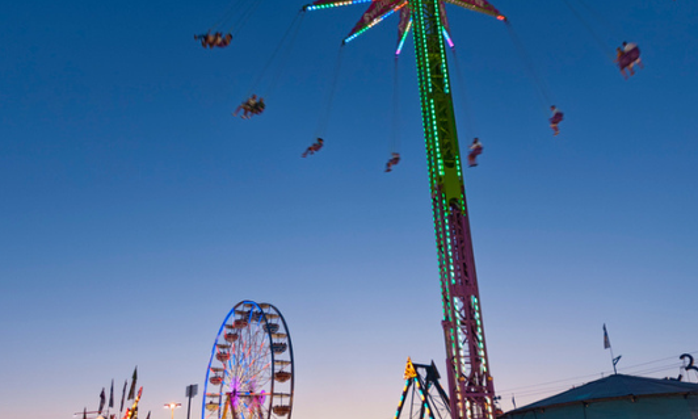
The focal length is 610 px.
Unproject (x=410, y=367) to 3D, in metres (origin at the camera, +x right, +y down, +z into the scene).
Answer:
(2.80, 7.19, 28.12)

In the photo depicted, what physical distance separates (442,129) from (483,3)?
7.39 metres

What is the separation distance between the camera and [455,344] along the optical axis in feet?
72.2

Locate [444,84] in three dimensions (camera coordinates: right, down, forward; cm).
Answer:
(399, -526, 2548)

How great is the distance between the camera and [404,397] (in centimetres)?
2904

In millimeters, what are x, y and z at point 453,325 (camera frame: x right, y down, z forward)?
(3802, 4184, 22319)

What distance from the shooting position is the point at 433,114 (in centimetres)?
2512

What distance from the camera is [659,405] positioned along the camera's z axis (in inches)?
1110

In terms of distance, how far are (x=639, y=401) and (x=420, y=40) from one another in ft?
63.5

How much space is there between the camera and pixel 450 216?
78.1ft

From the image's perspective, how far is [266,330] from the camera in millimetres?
36807

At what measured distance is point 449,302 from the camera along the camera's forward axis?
2260 cm

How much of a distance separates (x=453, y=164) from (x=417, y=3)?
7.61 m

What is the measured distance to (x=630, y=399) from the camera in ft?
93.8

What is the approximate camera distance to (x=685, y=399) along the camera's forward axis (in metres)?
28.1
